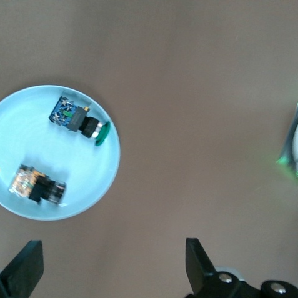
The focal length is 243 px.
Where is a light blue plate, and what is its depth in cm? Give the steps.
Pixel: (6, 129)
Endpoints: (47, 85), (47, 220)
Apparent span = 220 - 85 = 135 px
Physical span ~ 18.4 cm
Depth = focal length * physical span / apparent span = 243 * 18.4 / 135 = 33.1 cm
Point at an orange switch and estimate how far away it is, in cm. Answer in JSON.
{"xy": [35, 184], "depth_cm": 31.5}
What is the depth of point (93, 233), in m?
0.387
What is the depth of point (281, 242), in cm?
56.6
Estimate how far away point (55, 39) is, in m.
0.315
